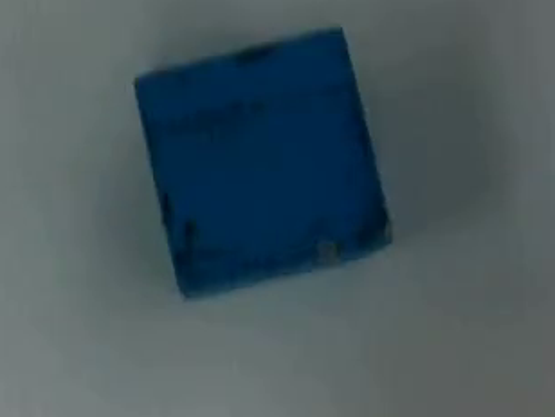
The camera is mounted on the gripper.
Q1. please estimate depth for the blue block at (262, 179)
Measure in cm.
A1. about 25 centimetres

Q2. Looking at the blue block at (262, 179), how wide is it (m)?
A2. about 0.05 metres

